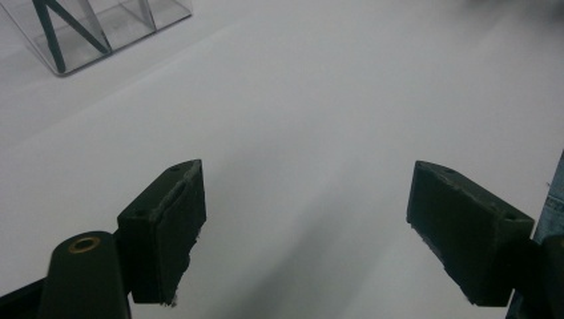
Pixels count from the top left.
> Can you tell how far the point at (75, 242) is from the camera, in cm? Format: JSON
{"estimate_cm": 6.4}
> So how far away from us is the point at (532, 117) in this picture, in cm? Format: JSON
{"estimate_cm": 23.4}
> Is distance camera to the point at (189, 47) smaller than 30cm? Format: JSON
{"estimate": true}
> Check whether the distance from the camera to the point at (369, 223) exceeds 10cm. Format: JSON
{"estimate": true}
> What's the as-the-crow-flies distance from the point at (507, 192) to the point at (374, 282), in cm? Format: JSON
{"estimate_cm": 11.7}
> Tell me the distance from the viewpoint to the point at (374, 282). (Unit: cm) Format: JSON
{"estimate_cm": 15.6}
